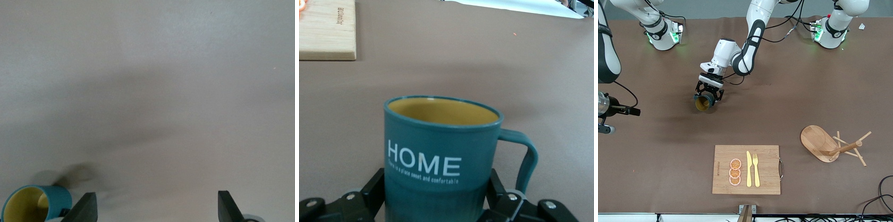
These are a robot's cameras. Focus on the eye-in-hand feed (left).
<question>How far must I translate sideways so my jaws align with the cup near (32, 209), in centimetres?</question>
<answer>27.4 cm left</answer>
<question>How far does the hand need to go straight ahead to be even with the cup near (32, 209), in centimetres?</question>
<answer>Roughly 24.4 cm</answer>
